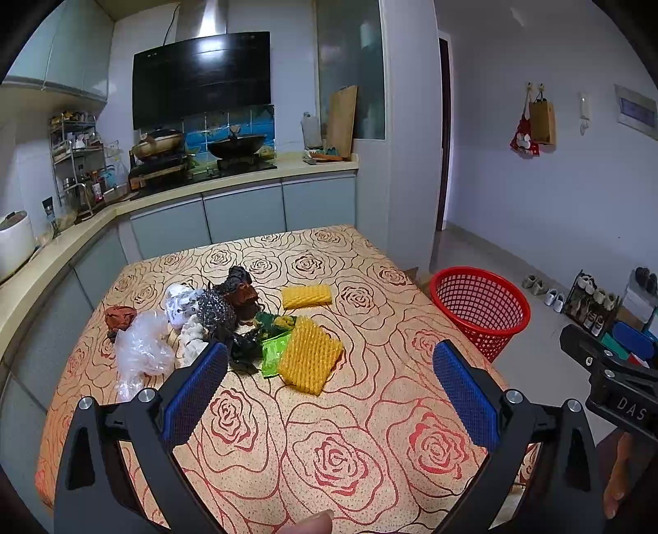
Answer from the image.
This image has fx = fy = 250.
Depth-wise, of the point at 389,186 and the point at 360,209, the nearer is the point at 389,186.
In camera coordinates, the point at 193,408 has a depth of 72mm.
The z-distance from the camera to the point at 282,176 is 1074mm.
The direct distance between the point at 302,75 and the point at 501,324 works out to 1727mm.
Relative to the camera, the point at 501,324 sits at a depth of 440mm.
